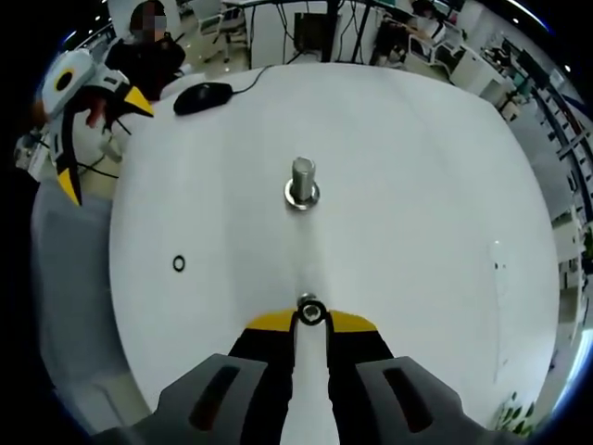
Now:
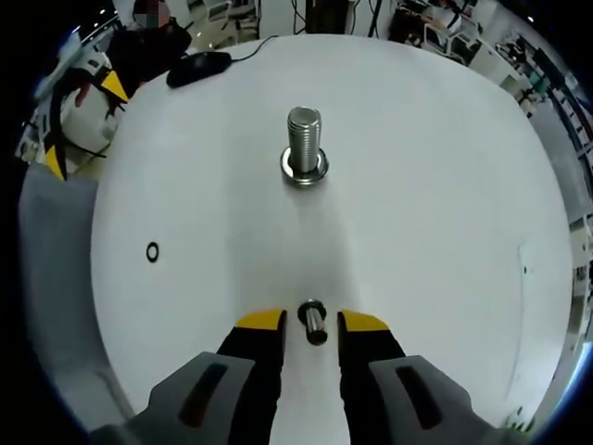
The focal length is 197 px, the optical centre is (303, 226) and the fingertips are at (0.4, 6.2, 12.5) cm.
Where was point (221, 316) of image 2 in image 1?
[231, 318]
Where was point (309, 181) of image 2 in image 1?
[306, 206]
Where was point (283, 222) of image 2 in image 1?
[286, 240]
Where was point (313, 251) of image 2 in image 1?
[309, 262]
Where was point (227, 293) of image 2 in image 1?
[238, 299]
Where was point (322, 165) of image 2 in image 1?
[316, 194]
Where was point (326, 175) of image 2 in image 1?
[319, 202]
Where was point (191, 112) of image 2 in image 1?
[200, 142]
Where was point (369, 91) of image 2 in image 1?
[352, 119]
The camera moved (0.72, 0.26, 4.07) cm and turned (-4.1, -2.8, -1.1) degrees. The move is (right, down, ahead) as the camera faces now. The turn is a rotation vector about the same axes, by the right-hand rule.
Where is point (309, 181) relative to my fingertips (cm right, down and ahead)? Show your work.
Match in image 1: (306, 206)
Lens distortion: too large to triangulate
Depth ≈ 14.3 cm
Right of the camera = (x - centre x) × depth / focal length = (309 - 303) × 14.3 / 197 = 0.4 cm
Down from the camera = (y - centre y) × depth / focal length = (181 - 226) × 14.3 / 197 = -3.3 cm
Offset = (right, down, depth) - fingertips = (0.4, -3.3, 14.3) - (0.4, 6.2, 12.5) = (0.0, -9.5, 1.8) cm
Would closing now pinch that exact spot? no
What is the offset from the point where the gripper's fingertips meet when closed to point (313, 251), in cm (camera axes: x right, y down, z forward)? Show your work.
Match in image 1: (309, 262)
Lens distortion: small
With the camera's turn undone = (309, 262) rotated by (4.1, 2.8, 1.1) degrees = (318, 248)
Shift in x = 318 - 313 = 5 px, too small to triangulate
Depth ≈ 14.5 cm
Right of the camera = (x - centre x) × depth / focal length = (313 - 303) × 14.5 / 197 = 0.7 cm
Down from the camera = (y - centre y) × depth / focal length = (251 - 226) × 14.5 / 197 = 1.8 cm
Offset = (right, down, depth) - fingertips = (0.7, 1.8, 14.5) - (0.4, 6.2, 12.5) = (0.3, -4.4, 2.0) cm
Would closing now pinch that exact spot? no
